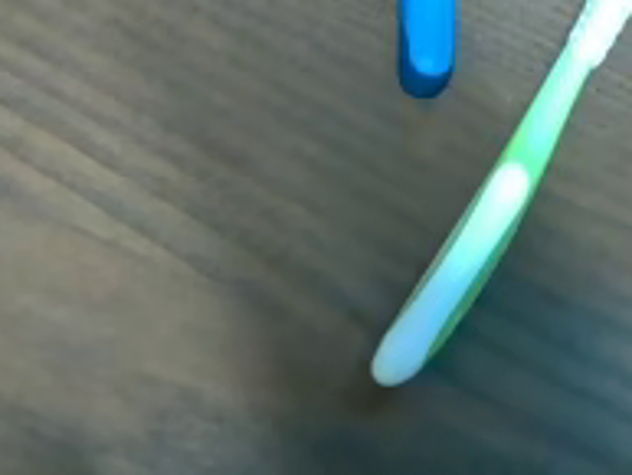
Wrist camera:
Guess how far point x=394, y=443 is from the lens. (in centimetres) about 18.4 cm
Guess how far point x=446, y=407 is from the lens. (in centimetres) about 18.8 cm
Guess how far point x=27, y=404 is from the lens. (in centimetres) about 17.9 cm
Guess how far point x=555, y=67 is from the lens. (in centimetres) about 22.1 cm
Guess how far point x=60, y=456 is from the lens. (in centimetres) about 17.6 cm
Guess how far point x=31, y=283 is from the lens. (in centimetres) about 18.9 cm
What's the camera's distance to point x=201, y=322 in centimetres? about 18.9 cm
